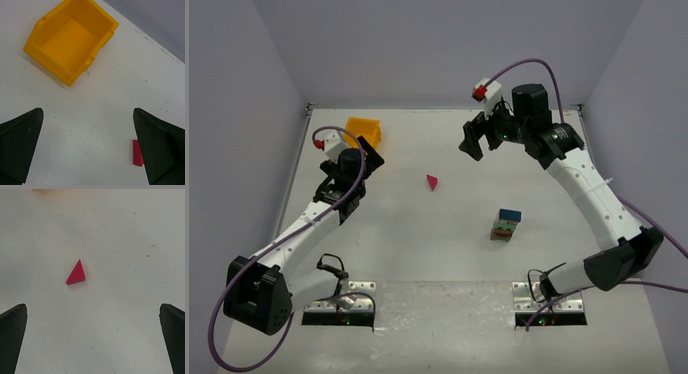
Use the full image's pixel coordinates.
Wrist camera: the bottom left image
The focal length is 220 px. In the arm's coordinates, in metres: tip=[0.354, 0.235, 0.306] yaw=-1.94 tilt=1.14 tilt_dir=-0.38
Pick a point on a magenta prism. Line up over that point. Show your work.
Magenta prism: at (76, 274)
Going straight down, the gripper lands at: (93, 324)
Offset right in the image ≈ -0.036 m
Offset up in the image ≈ 0.100 m
Image right, in the arm's axes = (cos(yaw), sin(yaw)) = (cos(-1.94), sin(-1.94)) = (-0.361, -0.933)
Image up, in the arm's axes = (-sin(yaw), cos(yaw)) = (0.933, -0.361)
Move = offset right × image right + offset up × image up = -0.036 × (-0.361, -0.933) + 0.100 × (0.933, -0.361) = (0.106, -0.003) m
New position = tip + move = (0.354, 0.235) + (0.106, -0.003) = (0.460, 0.232) m
Length of the move = √(0.106² + (-0.003)²) = 0.106 m
Lined up to begin with (within 0.02 m)? 0.106 ≥ 0.02, so no
